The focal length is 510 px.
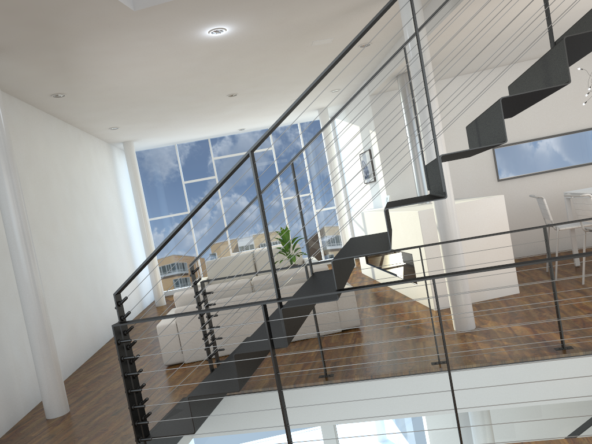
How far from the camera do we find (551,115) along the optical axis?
5788mm

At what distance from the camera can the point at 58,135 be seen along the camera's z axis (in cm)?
522

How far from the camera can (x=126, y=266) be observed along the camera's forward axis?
6899mm

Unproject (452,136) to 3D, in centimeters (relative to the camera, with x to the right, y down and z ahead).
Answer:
(183, -116, 601)

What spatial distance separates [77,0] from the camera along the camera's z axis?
283 centimetres

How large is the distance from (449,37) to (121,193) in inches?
198

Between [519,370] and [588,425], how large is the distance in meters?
0.44

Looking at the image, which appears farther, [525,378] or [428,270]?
[428,270]

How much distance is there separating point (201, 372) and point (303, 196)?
5.19m

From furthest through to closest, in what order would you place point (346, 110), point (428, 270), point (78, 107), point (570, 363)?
point (346, 110), point (78, 107), point (428, 270), point (570, 363)

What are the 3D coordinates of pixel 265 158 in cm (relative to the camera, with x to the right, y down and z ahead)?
(-51, -128, 851)

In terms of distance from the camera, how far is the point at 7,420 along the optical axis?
3273mm

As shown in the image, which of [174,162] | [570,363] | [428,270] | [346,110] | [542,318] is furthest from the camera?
[174,162]

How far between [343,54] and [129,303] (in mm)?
5445

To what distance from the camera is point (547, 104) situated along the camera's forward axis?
5.79 m

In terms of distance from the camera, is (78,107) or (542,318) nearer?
(542,318)

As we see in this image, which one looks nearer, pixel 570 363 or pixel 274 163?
pixel 570 363

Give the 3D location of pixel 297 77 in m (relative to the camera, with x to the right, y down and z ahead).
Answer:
(0.02, -1.68, 5.45)

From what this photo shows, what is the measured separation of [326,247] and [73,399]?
5.52 metres

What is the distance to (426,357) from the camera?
3.18 meters

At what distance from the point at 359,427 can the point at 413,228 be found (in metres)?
1.70

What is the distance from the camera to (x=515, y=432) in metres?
3.76

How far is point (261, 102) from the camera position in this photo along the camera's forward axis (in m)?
6.35
